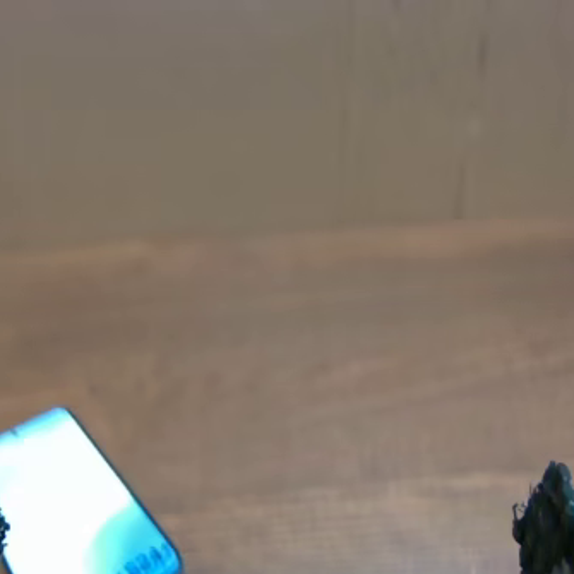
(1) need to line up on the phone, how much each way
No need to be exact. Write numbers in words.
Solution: ninety-four millimetres to the left, then one hundred seventy-five millimetres down
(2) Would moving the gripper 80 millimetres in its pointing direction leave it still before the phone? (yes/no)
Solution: yes
